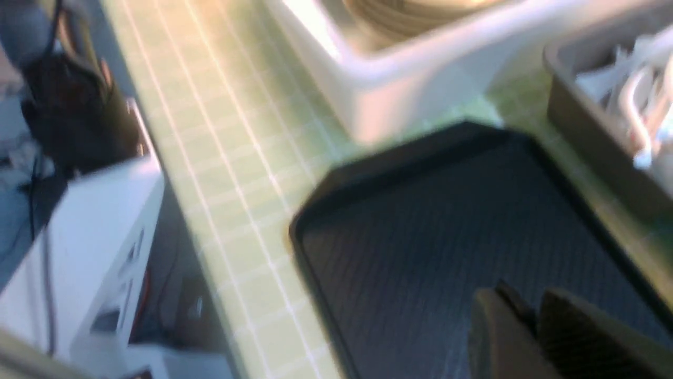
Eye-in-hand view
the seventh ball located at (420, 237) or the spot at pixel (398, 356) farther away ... Can't see any seventh ball.
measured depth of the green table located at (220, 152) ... 55.0 cm.
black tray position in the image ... (420, 226)
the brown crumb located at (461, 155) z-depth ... No brown crumb in view.
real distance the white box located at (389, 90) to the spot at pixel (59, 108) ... 31.2 cm.
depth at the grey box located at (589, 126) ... 49.8 cm.
